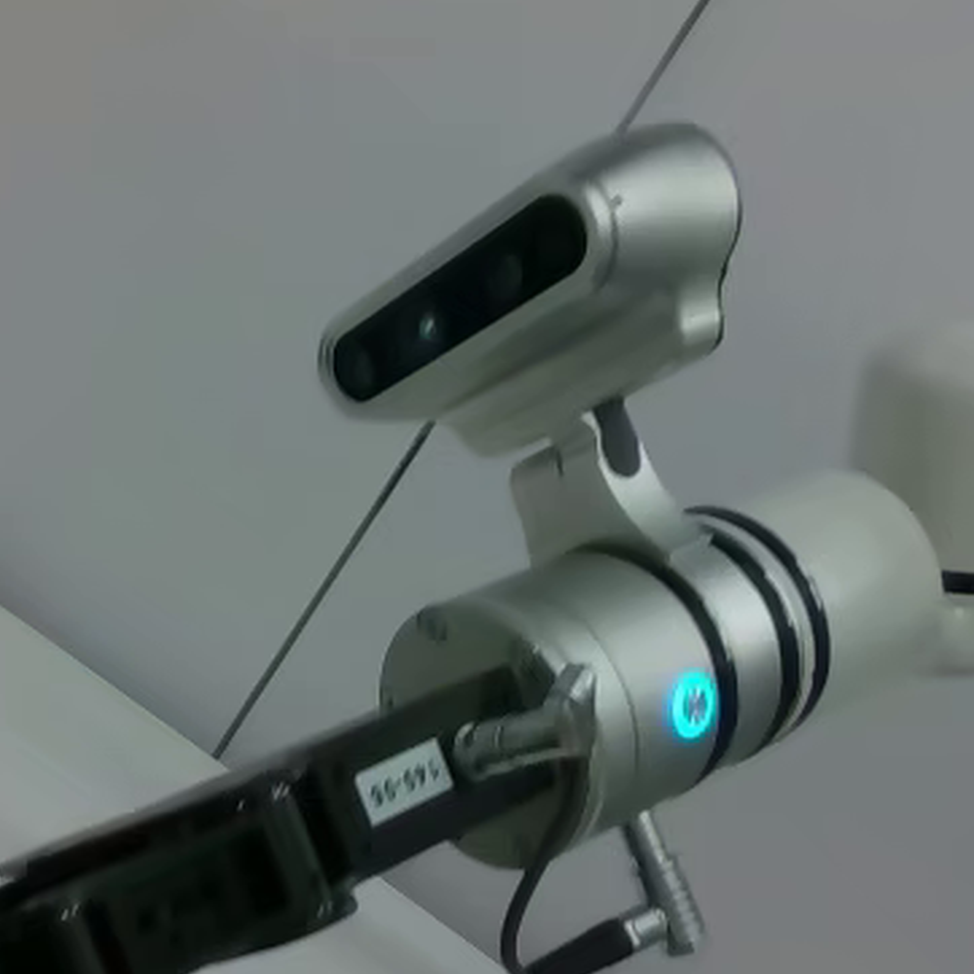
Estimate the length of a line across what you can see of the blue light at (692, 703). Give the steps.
Real size ≈ 1.5 cm
Edge pixels: (692, 671), (692, 738)
Apparent size = 738 - 671 = 67 px
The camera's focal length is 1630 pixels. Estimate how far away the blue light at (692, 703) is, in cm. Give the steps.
Distance = focal length × real size / apparent size = 1630 × 1.5 / 67 = 36.5 cm
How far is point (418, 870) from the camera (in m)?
0.861
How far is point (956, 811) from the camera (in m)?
0.805
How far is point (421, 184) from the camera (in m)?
0.849
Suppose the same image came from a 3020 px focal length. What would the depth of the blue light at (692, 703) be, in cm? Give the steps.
Distance = focal length × real size / apparent size = 3020 × 1.5 / 67 = 67.6 cm
